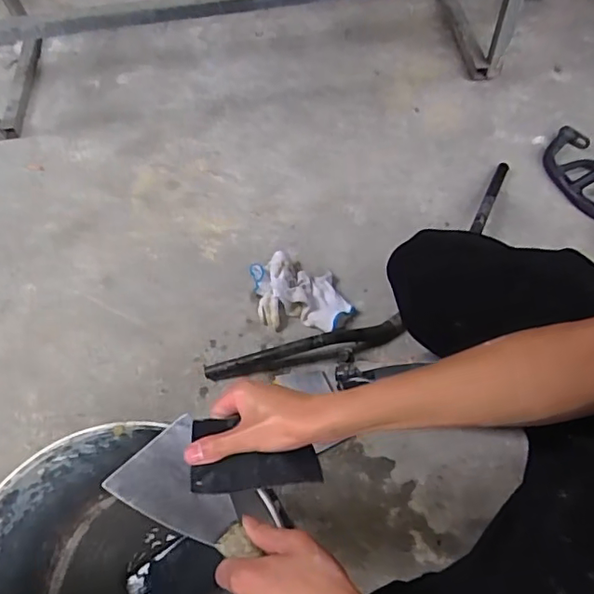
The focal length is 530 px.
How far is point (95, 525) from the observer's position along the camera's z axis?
0.641 meters

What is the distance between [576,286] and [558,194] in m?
0.506

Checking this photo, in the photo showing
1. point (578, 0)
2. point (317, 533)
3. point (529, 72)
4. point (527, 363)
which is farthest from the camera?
point (578, 0)

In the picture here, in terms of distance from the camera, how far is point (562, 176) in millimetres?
1048

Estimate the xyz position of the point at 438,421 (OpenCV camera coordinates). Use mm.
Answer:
(122, 107, 459)

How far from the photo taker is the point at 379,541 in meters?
0.771

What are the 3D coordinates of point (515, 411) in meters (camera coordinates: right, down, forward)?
(0.179, 0.094, 0.436)

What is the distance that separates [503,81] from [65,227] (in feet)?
3.240

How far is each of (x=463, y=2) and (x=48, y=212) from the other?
1.057 meters

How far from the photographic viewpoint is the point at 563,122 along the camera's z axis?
1.142 m

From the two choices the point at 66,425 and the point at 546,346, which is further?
the point at 66,425

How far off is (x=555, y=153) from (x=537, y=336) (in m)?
0.775

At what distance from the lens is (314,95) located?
1.184 meters

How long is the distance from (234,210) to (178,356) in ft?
1.034

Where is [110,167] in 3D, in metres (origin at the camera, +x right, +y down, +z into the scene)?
(-0.396, -0.276, 1.128)

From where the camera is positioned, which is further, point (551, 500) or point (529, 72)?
point (529, 72)

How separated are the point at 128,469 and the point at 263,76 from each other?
1.023 metres

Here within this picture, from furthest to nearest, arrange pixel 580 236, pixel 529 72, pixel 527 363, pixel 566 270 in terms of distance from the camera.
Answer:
pixel 529 72, pixel 580 236, pixel 566 270, pixel 527 363

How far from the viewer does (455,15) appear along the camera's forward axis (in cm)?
126.5

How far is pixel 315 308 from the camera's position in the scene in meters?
0.929

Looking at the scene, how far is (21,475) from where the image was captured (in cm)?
48.8

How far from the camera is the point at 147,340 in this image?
928mm

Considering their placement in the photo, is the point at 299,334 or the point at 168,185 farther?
the point at 168,185
